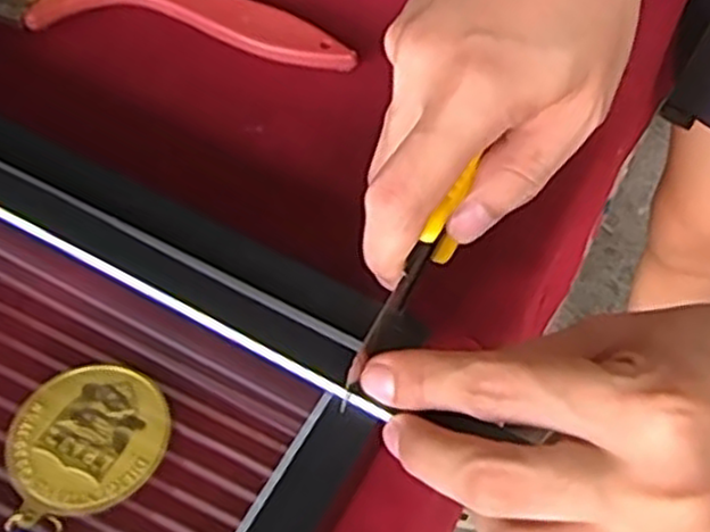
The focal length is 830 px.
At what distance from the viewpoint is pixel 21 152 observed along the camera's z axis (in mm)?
389

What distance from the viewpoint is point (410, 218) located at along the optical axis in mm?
251

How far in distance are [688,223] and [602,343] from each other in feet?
1.382

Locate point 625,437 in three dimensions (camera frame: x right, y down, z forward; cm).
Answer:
(7.0, 4.4, 20.8)

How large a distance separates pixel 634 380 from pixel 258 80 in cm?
24.6

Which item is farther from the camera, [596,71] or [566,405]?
[596,71]

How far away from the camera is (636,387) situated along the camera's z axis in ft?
0.688

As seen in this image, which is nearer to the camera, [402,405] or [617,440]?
[617,440]

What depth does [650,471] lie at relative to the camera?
0.675 ft

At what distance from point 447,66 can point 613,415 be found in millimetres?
113

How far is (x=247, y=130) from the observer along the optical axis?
15.06 inches

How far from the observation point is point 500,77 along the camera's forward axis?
0.243 meters

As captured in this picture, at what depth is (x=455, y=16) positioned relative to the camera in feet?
0.829

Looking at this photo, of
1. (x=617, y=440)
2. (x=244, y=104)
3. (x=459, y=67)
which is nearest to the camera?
(x=617, y=440)

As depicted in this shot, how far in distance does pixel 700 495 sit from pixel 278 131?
0.244 m

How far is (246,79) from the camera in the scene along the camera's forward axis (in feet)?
1.293

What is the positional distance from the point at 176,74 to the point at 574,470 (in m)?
0.274

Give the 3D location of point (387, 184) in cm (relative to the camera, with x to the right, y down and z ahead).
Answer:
(1.0, -2.4, 24.8)

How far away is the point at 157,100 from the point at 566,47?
0.215m

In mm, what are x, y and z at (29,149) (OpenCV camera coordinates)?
(-144, -52, 389)

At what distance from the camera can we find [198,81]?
0.396 meters

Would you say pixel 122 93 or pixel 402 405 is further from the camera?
pixel 122 93

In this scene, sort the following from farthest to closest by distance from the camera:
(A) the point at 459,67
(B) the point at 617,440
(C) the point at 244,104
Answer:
(C) the point at 244,104
(A) the point at 459,67
(B) the point at 617,440
